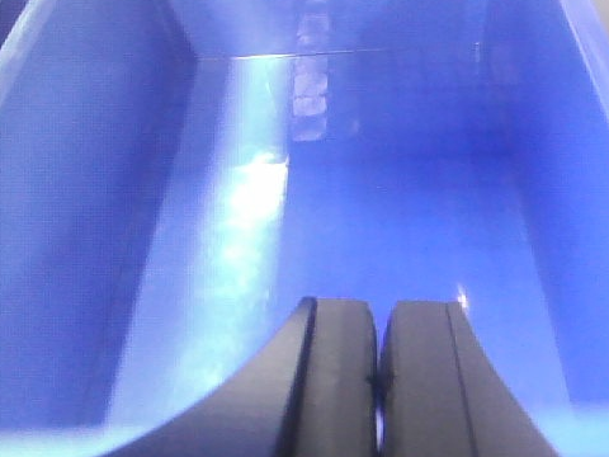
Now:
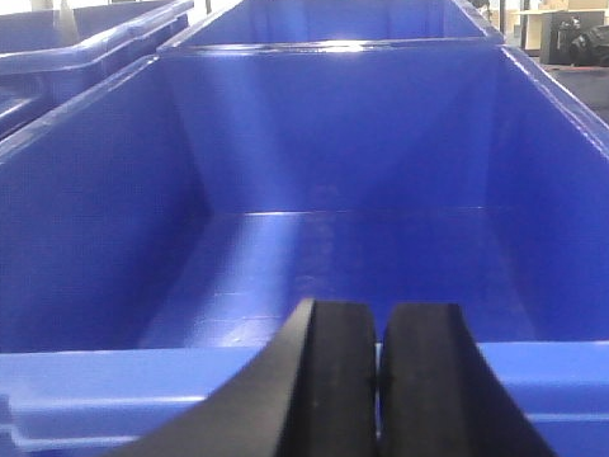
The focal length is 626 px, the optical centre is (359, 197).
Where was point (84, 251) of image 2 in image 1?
[84, 166]
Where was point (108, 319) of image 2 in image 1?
[120, 215]
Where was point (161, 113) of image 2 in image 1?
out of view
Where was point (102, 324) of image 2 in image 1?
[116, 222]
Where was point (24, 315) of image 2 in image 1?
[46, 256]
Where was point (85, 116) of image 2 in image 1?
[51, 21]
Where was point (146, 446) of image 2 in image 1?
on the gripper
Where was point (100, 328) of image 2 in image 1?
[115, 226]
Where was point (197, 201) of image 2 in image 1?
[181, 49]
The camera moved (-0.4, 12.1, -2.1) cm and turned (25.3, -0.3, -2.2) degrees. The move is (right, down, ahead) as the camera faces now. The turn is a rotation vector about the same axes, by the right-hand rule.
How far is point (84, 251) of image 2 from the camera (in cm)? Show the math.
Same point in image 1: (84, 166)
Lens distortion: small
Corrected for the turn = (84, 166) rotated by (-25.3, 0.3, 2.2) degrees = (63, 444)
Shift in y = 444 − 251 = 193 px
Pixels from centre = 444 − 197 = 247 px
Depth = (focal length × move down − pixels from centre × move ahead) ÷ shift = (626 × 12.1 − 247 × (-2.1)) ÷ 193 = (7574.6 − (-518.7)) ÷ 193 = 8093.3 ÷ 193 = 41.9 cm
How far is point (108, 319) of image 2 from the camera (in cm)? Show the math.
Same point in image 1: (120, 215)
Lens distortion: small
Corrected for the turn = (120, 215) rotated by (-25.3, 0.3, 2.2) degrees = (90, 504)
Shift in y = 504 − 319 = 185 px
Pixels from centre = 504 − 197 = 307 px
Depth = (focal length × move down − pixels from centre × move ahead) ÷ shift = (626 × 12.1 − 307 × (-2.1)) ÷ 185 = (7574.6 − (-644.7)) ÷ 185 = 8219.3 ÷ 185 = 44.4 cm
